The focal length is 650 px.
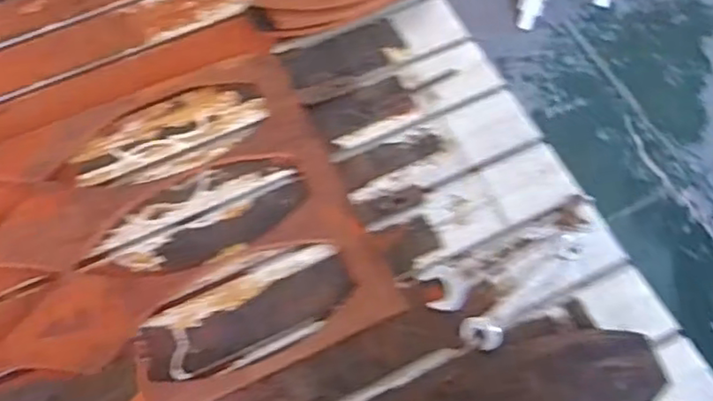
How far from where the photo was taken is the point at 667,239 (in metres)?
1.629

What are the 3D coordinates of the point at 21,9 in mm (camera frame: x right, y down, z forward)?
(-540, -308, 1035)

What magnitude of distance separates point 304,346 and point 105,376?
28.5 centimetres

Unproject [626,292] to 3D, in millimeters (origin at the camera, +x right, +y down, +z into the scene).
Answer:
(335, 114, 809)

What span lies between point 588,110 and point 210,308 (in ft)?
4.476

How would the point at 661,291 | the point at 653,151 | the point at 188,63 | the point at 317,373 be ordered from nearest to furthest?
the point at 317,373 < the point at 188,63 < the point at 661,291 < the point at 653,151

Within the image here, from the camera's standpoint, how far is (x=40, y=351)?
2.464ft

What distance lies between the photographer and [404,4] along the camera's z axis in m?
1.002

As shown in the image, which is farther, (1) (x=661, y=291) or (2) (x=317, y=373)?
(1) (x=661, y=291)

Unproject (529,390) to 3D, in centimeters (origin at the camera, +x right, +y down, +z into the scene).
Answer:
(19.5, 21.3, 73.1)

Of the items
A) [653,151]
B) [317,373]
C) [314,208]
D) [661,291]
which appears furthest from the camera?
[653,151]

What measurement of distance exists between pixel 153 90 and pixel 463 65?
45.8 cm

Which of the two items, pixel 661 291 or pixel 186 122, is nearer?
pixel 186 122

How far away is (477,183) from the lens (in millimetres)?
880

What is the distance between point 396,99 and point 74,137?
0.466 m

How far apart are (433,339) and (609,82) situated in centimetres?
132.1

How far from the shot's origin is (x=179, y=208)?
2.850 feet

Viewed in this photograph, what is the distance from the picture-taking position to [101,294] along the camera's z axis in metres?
0.790

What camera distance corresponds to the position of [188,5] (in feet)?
3.347

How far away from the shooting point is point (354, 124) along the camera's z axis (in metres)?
0.936

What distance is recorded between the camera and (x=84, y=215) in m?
0.854

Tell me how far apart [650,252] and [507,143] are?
0.918m

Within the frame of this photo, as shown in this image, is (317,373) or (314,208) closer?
(317,373)
